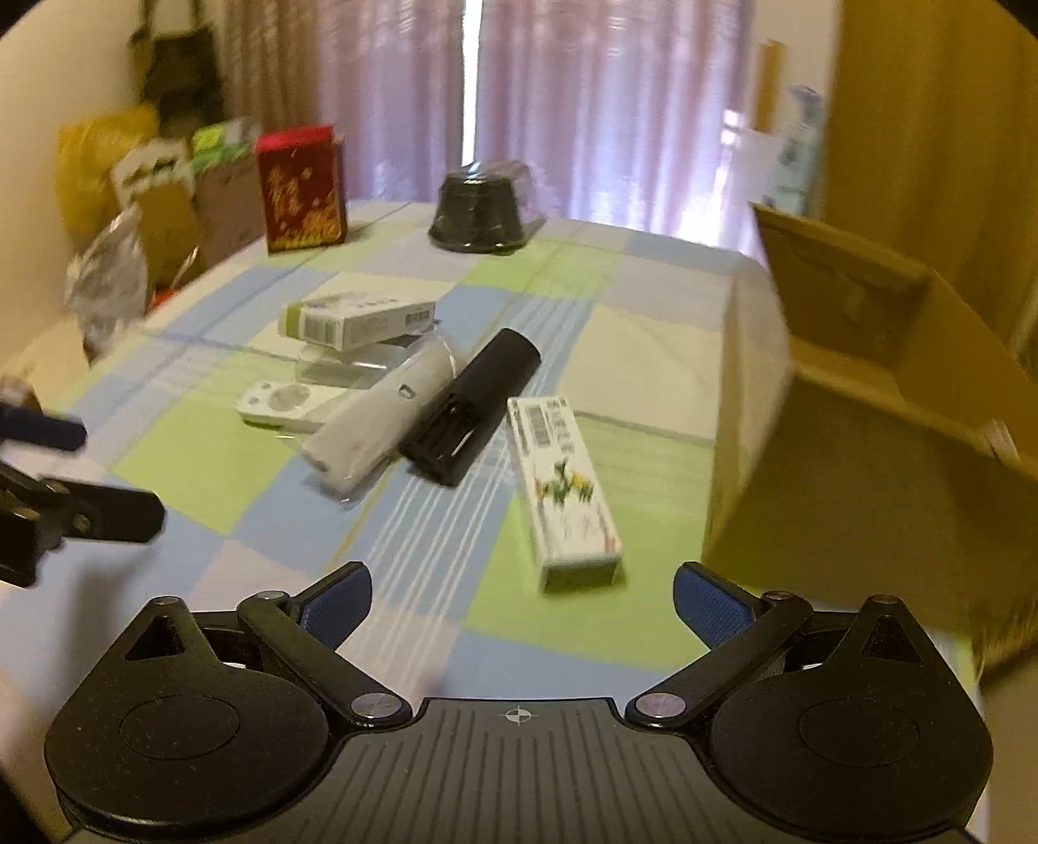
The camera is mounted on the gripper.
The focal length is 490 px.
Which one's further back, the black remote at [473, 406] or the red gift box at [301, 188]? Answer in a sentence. Between the red gift box at [301, 188] and the black remote at [473, 406], the one that lies farther from the camera is the red gift box.
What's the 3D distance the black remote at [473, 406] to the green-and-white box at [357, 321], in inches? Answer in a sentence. The distance separating the black remote at [473, 406] and the green-and-white box at [357, 321] is roughly 4.1 in.
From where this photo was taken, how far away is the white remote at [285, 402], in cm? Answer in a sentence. From the lens, the white remote at [285, 402] is about 30.7 cm away.
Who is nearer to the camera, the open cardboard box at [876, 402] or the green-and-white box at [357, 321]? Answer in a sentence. In this photo, of the open cardboard box at [876, 402] and the green-and-white box at [357, 321], the one closer to the camera is the open cardboard box.
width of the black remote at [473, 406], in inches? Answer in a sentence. In reality, the black remote at [473, 406] is 1.6 in wide.
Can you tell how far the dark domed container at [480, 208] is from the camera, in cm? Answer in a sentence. The depth of the dark domed container at [480, 208] is 52.3 cm.
